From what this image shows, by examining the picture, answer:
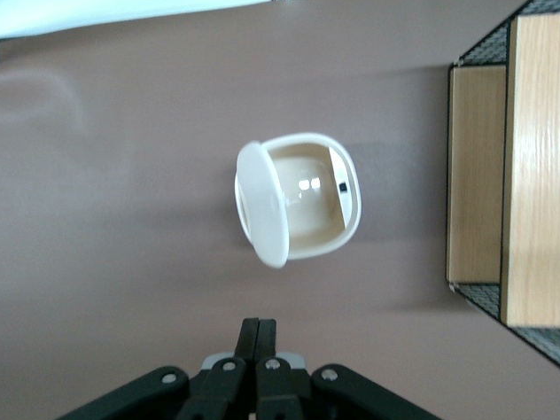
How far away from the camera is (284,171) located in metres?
0.493

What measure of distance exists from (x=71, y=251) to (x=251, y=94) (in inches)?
14.84

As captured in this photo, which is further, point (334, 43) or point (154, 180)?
point (154, 180)

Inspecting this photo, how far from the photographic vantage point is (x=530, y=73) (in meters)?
0.303

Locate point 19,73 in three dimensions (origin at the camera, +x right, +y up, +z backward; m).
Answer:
(-0.405, 0.214, -0.533)

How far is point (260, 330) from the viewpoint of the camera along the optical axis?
138 millimetres

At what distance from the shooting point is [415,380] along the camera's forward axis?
0.494 metres

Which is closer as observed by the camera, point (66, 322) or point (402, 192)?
point (402, 192)

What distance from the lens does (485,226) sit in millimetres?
456

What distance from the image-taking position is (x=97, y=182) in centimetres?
53.2

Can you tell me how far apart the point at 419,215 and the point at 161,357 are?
0.450 metres

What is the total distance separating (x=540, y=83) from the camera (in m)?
0.303

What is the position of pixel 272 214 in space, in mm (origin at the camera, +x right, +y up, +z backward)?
(-6, -4, -297)

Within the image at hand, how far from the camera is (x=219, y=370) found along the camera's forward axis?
0.344ft

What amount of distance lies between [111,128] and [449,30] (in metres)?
0.507

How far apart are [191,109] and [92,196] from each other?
0.209m

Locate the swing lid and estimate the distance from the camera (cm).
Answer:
(263, 215), 31.4 cm

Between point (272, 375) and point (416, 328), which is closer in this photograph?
point (272, 375)
